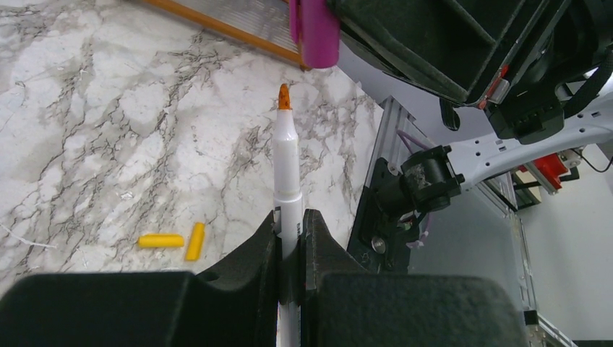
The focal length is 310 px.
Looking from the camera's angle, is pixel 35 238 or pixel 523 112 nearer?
pixel 523 112

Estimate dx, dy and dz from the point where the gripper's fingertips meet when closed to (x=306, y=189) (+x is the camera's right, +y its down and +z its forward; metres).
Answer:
(0.002, 0.000, 0.320)

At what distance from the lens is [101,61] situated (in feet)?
1.18

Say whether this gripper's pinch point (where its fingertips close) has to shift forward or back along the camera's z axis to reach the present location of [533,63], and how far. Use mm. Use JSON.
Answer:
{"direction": "forward", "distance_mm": 37}

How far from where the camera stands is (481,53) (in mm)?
122

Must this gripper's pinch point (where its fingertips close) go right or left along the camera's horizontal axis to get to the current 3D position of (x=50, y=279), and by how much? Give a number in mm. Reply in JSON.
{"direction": "left", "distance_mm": 21}

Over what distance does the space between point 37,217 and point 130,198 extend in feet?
0.24

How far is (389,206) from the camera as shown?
52.8cm

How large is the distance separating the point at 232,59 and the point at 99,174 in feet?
0.89

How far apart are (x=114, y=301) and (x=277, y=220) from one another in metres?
0.07

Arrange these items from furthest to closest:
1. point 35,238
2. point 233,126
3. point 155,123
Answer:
point 233,126 → point 155,123 → point 35,238

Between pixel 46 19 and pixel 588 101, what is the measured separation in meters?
0.53

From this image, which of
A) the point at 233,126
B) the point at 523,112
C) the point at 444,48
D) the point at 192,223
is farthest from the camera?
the point at 233,126

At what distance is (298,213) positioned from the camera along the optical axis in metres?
0.10

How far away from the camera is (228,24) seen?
487 mm

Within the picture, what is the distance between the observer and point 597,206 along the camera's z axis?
207.2 centimetres

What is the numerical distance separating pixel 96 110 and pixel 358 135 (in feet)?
1.41

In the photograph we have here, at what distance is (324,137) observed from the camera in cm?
54.6

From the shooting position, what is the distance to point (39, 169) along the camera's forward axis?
0.919 feet

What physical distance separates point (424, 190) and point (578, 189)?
2.53 m

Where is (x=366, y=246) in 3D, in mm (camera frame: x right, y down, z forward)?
(90, 109, 490)

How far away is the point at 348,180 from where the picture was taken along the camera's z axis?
53.7 cm

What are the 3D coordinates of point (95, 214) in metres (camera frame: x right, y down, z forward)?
(-0.201, 0.035, 0.292)

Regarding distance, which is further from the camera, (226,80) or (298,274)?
(226,80)

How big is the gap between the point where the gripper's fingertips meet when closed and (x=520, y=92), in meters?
0.20

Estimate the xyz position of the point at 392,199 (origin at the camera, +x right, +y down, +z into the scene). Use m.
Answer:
(0.137, 0.037, 0.520)

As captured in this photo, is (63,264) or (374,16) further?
(63,264)
